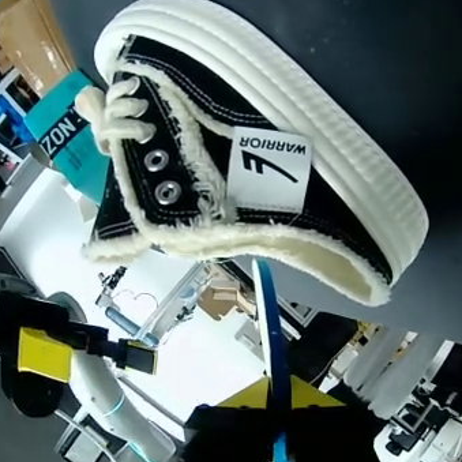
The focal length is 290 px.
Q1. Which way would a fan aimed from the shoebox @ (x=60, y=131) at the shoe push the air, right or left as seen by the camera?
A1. Right

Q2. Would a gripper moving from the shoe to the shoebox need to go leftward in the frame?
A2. Yes

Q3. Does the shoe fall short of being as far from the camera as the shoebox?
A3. Yes

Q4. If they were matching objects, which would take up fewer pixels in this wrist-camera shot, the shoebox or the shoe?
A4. The shoebox

